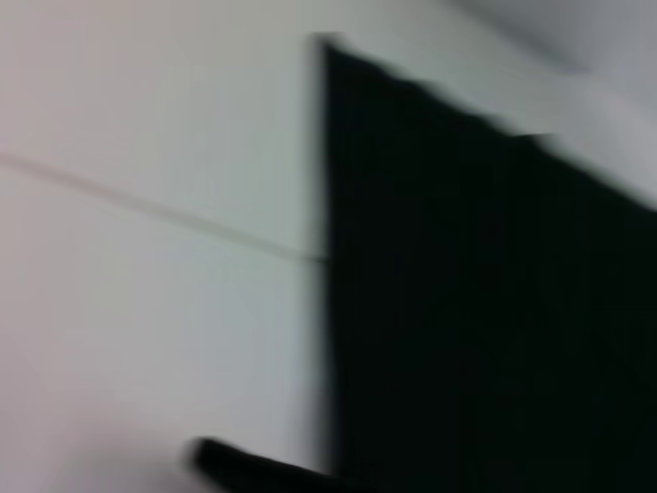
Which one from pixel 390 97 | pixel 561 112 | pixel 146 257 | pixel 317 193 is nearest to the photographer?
pixel 146 257

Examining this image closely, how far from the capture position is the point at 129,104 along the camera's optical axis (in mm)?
360

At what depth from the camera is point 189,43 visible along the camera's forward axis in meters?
0.432

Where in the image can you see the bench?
[155,309]

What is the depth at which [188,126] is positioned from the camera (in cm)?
37.5

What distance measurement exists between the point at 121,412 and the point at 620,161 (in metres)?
0.642

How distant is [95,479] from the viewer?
22.5cm

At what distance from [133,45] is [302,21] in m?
0.195

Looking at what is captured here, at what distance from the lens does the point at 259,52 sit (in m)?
0.476

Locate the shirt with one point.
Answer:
(482, 309)

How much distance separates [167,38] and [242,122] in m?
0.081

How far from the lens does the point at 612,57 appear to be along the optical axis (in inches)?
35.29

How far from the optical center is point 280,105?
44.2cm

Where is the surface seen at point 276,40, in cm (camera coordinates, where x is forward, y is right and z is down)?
(50.2, -3.6, -16.7)

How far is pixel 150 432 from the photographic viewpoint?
24.5cm

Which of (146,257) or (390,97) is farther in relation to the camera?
(390,97)

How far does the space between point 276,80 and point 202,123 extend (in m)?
0.101

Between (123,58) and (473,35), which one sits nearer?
(123,58)

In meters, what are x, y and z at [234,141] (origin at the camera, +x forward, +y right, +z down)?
(0.389, -0.054, -0.067)
